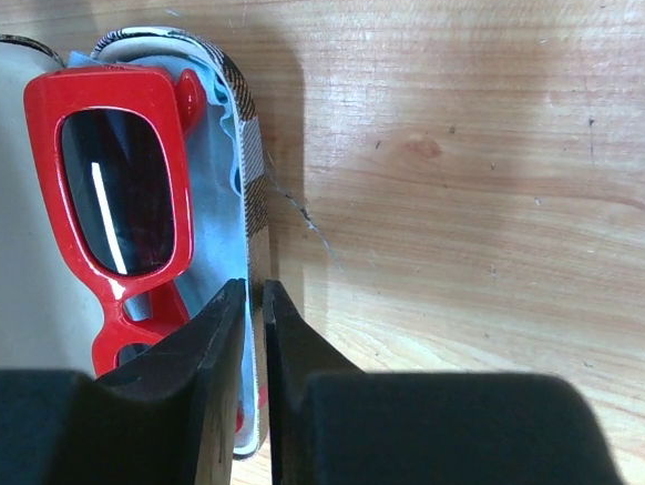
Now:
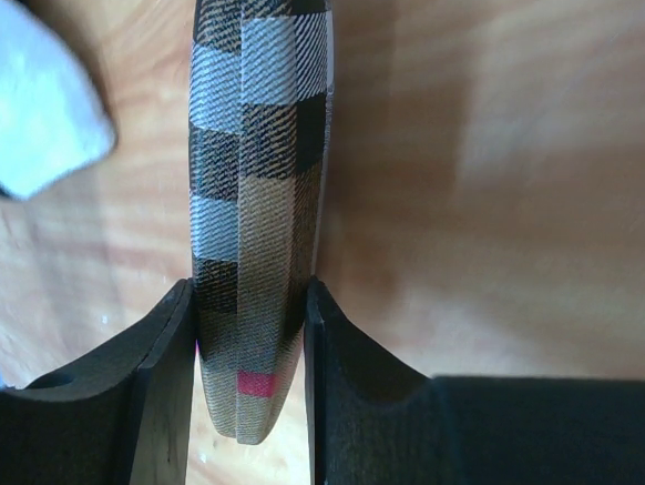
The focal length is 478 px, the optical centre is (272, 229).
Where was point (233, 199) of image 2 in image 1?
moved
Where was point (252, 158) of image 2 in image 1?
moved
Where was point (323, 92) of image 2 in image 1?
moved
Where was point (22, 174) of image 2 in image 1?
out of view
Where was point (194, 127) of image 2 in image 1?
moved
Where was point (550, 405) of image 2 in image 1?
on the gripper
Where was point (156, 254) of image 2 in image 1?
hidden
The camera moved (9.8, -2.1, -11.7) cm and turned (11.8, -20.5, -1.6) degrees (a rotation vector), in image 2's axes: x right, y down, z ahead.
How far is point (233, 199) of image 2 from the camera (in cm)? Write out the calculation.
Same point in image 1: it moved, so can't triangulate
Depth by eye ≈ 11.6 cm
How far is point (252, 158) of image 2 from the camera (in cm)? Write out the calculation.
Same point in image 1: it moved, so can't triangulate
Depth by eye ≈ 11.1 cm
